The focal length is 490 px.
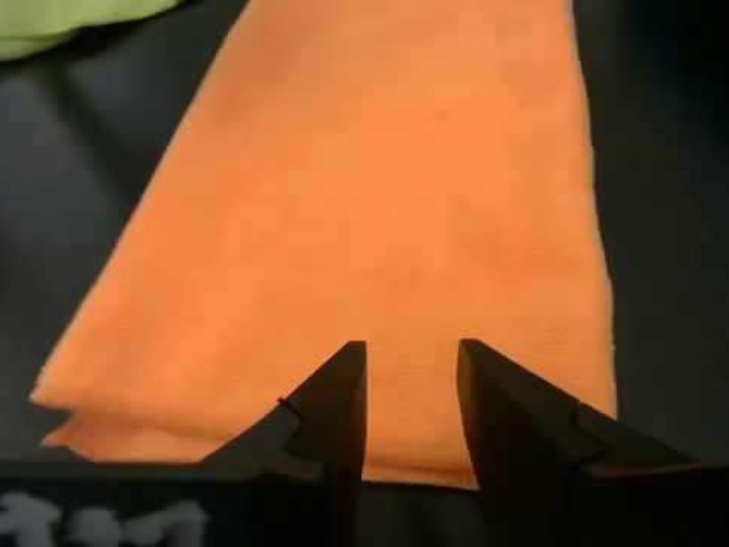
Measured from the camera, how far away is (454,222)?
18.1cm

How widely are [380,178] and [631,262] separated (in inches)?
3.86

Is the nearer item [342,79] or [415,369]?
[415,369]

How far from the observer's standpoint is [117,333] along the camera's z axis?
0.18 m

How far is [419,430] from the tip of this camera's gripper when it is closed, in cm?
4.3

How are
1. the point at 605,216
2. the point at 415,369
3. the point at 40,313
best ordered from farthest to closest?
the point at 40,313
the point at 605,216
the point at 415,369

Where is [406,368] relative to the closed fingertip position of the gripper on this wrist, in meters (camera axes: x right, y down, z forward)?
(0.003, 0.010, 0.044)

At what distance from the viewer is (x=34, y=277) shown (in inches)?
8.86

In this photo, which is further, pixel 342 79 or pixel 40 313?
pixel 342 79

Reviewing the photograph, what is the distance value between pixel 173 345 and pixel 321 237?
0.07m

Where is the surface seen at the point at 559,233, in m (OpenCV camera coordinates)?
(0.067, -0.014, 0.169)

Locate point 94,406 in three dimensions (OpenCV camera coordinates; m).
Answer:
(-0.094, 0.046, 0.170)

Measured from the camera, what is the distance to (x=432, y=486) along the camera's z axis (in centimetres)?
13.6

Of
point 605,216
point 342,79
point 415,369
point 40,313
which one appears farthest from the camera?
point 342,79

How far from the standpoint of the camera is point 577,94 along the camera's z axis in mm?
207

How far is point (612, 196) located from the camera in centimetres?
17.9

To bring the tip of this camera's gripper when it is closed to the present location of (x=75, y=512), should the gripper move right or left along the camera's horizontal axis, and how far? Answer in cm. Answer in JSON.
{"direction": "left", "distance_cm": 3.1}

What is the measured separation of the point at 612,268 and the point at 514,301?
0.120 feet

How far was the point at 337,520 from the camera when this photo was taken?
6.7 centimetres

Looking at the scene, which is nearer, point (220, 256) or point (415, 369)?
point (415, 369)

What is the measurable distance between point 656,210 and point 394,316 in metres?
0.10

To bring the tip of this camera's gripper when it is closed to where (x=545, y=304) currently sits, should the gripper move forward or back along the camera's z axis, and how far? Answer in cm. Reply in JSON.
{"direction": "forward", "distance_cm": 4.6}

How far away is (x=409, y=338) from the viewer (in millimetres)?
159

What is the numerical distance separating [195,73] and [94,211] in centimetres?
11.0

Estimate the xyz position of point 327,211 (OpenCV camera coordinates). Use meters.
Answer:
(-0.015, -0.025, 0.199)

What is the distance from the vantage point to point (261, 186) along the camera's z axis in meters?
0.22

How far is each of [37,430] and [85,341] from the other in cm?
3.6
